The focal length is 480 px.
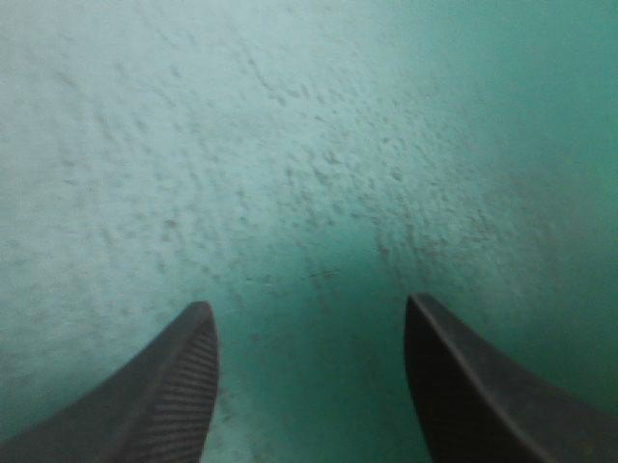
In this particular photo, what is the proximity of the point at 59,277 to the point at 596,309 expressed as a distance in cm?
37.0

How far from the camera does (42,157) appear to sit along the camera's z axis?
0.681 feet

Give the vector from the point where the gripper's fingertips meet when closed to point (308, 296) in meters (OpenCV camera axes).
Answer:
(0.000, 0.015, 0.128)

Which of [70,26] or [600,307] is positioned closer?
[70,26]

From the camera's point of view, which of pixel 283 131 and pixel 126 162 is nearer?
pixel 126 162

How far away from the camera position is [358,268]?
0.27 m

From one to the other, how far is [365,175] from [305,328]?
10.6 centimetres

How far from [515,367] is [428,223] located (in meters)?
0.23

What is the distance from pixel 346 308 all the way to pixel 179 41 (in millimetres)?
172

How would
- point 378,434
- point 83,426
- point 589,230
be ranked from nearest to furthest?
point 83,426
point 378,434
point 589,230

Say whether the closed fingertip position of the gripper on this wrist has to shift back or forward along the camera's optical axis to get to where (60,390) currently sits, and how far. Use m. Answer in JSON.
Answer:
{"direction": "forward", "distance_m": 0.061}

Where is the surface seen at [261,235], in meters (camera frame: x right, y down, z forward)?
(-0.023, 0.015, 0.246)

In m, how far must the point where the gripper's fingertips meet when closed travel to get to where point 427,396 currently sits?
0.03

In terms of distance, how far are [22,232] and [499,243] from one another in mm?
290

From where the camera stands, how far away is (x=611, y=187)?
0.44m

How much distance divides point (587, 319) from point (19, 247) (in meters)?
0.37

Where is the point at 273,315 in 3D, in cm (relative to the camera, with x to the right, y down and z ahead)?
(-1.6, 5.3, 23.4)

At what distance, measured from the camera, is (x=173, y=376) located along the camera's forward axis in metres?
0.09

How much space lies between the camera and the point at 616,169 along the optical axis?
460 millimetres

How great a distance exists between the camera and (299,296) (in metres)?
0.24

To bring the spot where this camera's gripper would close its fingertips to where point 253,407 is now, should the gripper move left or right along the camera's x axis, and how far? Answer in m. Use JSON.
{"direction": "left", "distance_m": 0.025}

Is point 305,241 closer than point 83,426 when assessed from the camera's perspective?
No

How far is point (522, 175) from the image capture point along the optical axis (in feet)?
1.25

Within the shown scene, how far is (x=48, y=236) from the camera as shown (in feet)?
0.65

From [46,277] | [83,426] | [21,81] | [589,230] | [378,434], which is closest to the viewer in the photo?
[83,426]

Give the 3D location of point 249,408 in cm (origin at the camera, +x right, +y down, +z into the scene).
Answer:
(-2.5, 8.9, 21.3)

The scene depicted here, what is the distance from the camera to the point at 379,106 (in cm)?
32.4
